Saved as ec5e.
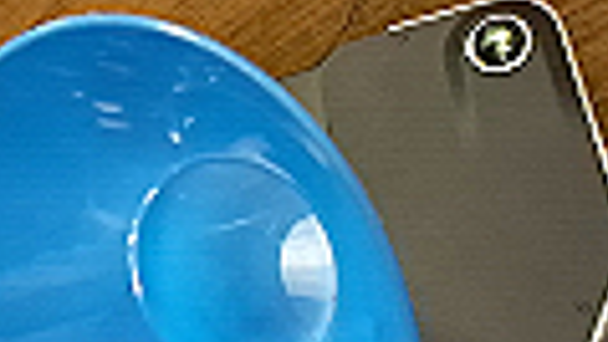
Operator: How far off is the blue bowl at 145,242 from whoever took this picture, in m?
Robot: 0.188
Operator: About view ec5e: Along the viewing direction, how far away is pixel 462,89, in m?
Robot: 0.426
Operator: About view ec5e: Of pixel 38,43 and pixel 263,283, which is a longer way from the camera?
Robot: pixel 263,283
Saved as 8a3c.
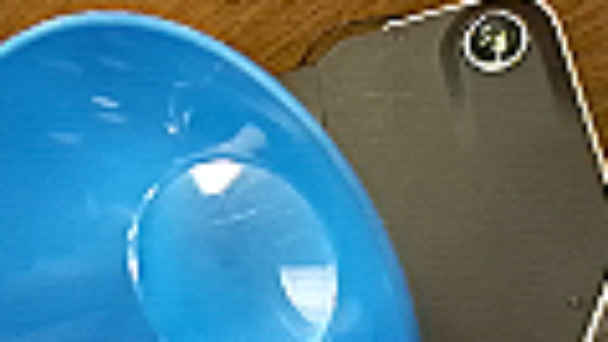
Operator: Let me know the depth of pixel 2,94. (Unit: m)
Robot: 0.150
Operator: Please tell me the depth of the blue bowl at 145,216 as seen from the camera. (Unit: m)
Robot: 0.194
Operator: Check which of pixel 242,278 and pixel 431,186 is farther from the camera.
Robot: pixel 431,186
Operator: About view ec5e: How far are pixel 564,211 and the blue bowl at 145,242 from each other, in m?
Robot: 0.332
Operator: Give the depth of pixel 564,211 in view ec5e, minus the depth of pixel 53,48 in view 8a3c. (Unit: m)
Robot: 0.232
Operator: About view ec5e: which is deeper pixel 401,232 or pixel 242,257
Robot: pixel 401,232
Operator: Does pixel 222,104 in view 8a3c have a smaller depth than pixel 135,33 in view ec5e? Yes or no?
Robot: no
